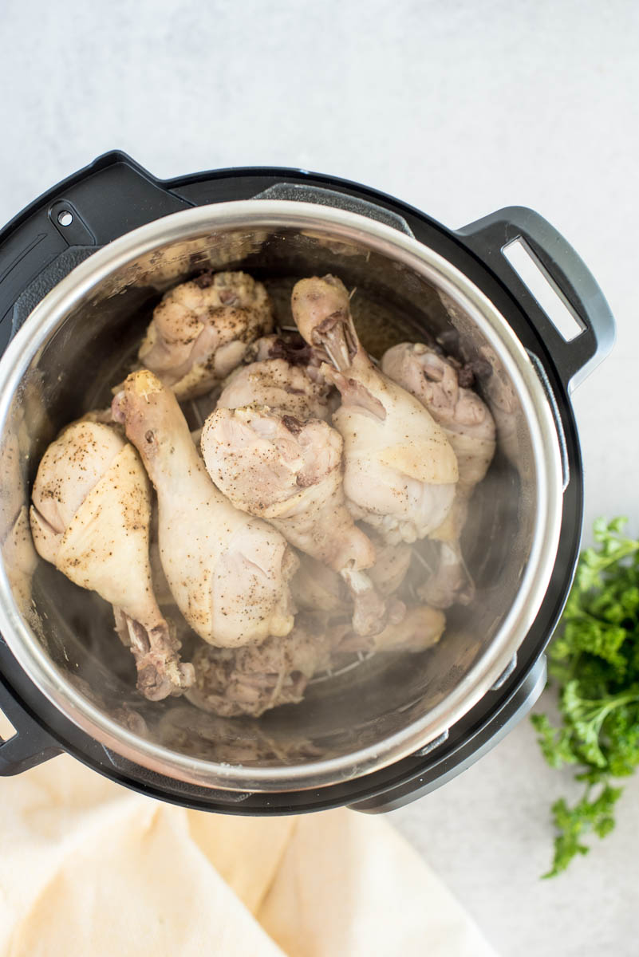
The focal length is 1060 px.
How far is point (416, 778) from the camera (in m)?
0.416
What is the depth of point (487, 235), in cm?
40.8
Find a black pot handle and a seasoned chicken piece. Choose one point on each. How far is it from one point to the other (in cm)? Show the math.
Black pot handle: at (558, 278), depth ≈ 40.7 cm
Seasoned chicken piece: at (205, 529), depth ≈ 42.1 cm
Offset in the image plane ≈ 16.9 cm
Depth offset = 42.1 − 40.7 = 1.4 cm
Straight-line distance = √(offset in the image plane² + depth offset²) = √(16.9² + 1.4²) = 17.0 cm
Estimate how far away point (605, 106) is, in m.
0.540
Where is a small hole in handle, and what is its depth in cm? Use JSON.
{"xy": [542, 289], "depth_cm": 53.5}
